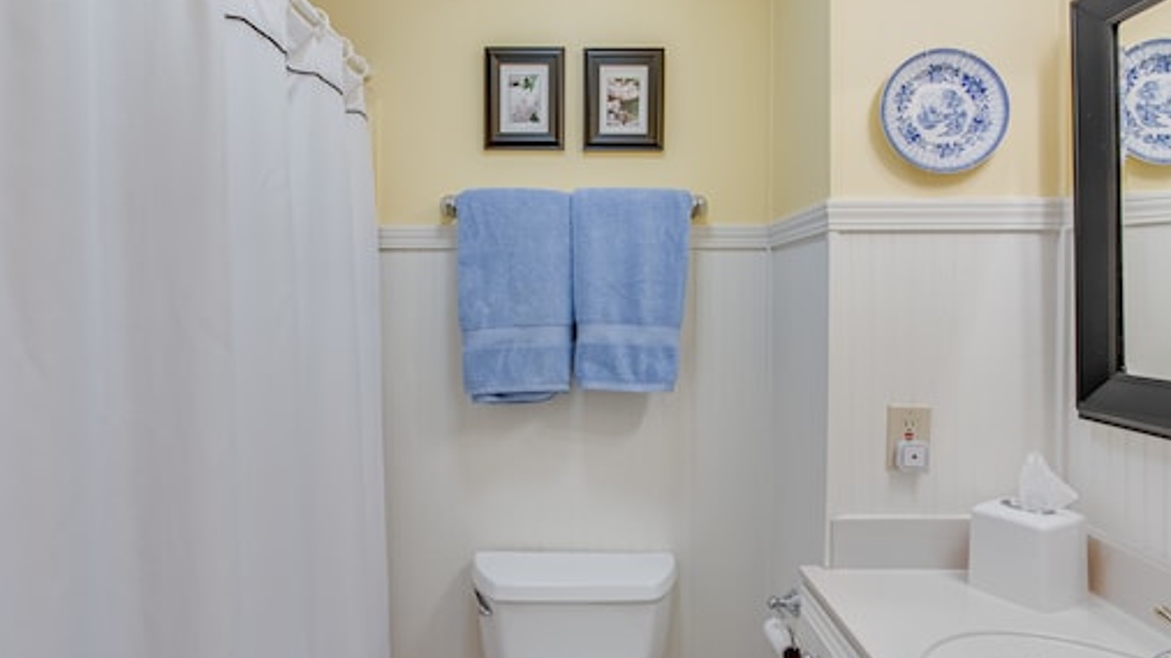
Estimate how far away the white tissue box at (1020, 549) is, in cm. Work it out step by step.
Edges: (968, 555), (1088, 555)
Real size ≈ 19.3 cm
Size in pixels = 1088 - 968 = 120 px
Focal length ≈ 630 px
Depth = focal length × real size / size in pixels = 630 × 19.3 / 120 = 101.3 cm
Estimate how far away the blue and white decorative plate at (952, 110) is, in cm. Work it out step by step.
Edges: (879, 110), (1010, 110)
Real size ≈ 23.9 cm
Size in pixels = 1010 - 879 = 131 px
Depth = focal length × real size / size in pixels = 630 × 23.9 / 131 = 114.9 cm
